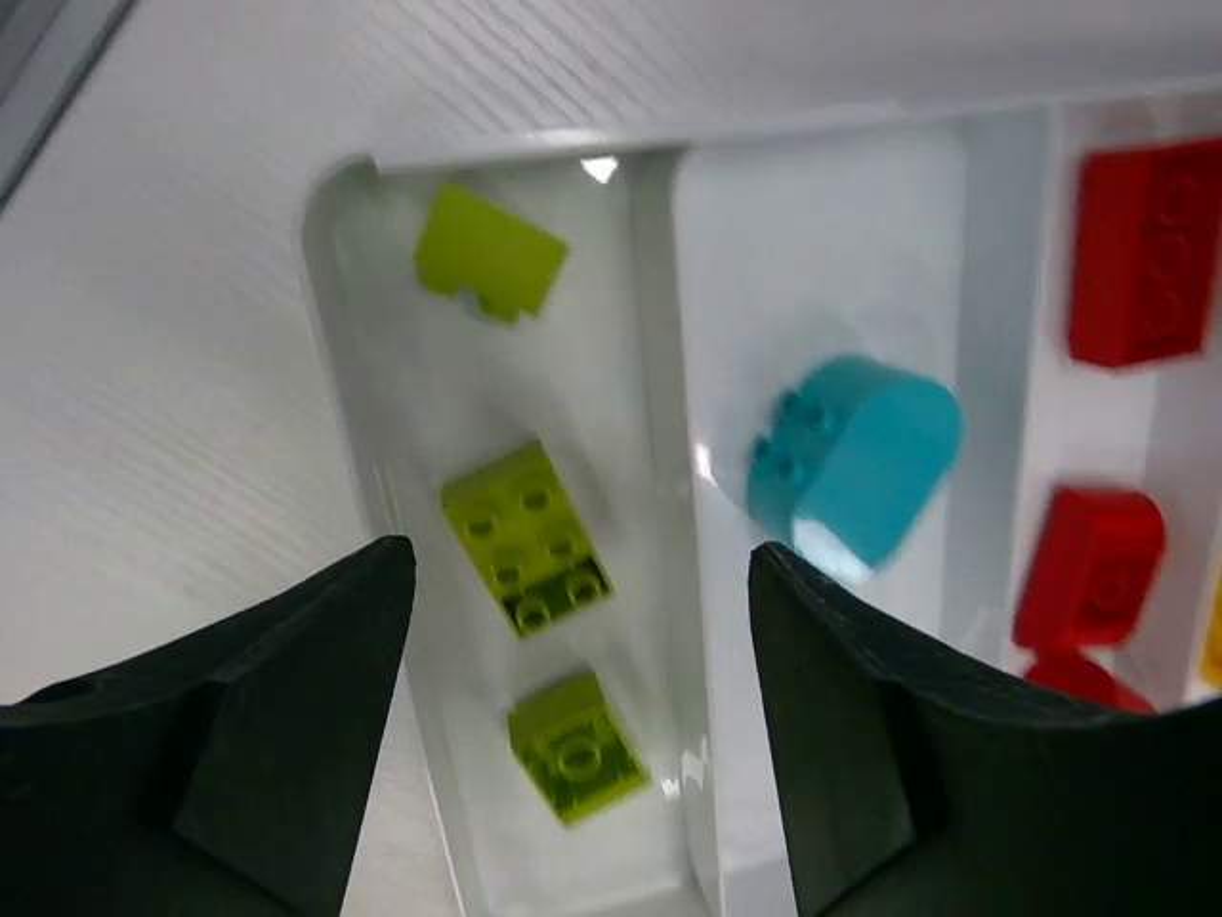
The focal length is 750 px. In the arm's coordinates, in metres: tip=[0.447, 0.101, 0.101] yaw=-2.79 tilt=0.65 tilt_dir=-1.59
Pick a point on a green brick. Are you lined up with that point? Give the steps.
Green brick: at (575, 753)
Spot straight below the gripper: (534, 486)
Error right in the image ≈ 0.012 m
Error up in the image ≈ -0.086 m
Image right, in the arm's axes = (cos(yaw), sin(yaw)) = (cos(-2.79), sin(-2.79)) = (-0.939, -0.344)
Image up, in the arm's axes = (-sin(yaw), cos(yaw)) = (0.344, -0.939)
Move = error right · image right + error up · image up = 0.012 · (-0.939, -0.344) + (-0.086) · (0.344, -0.939) = (-0.041, 0.077) m
Goal = tip + move = (0.447, 0.101) + (-0.041, 0.077) = (0.406, 0.178) m
Distance to move = √((-0.041)² + 0.077²) = 0.087 m
Lined up (within 0.02 m)? 0.087 ≥ 0.02, so no
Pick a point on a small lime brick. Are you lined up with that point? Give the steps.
Small lime brick: at (482, 249)
Spot straight below the gripper: (534, 486)
Error right in the image ≈ -0.012 m
Error up in the image ≈ 0.059 m
Image right, in the arm's axes = (cos(yaw), sin(yaw)) = (cos(-2.79), sin(-2.79)) = (-0.939, -0.344)
Image up, in the arm's axes = (-sin(yaw), cos(yaw)) = (0.344, -0.939)
Move = error right · image right + error up · image up = -0.012 · (-0.939, -0.344) + 0.059 · (0.344, -0.939) = (0.032, -0.051) m
Goal = tip + move = (0.447, 0.101) + (0.032, -0.051) = (0.479, 0.050) m
Distance to move = √(0.032² + (-0.051)²) = 0.060 m
Lined up (within 0.02 m)? 0.060 ≥ 0.02, so no
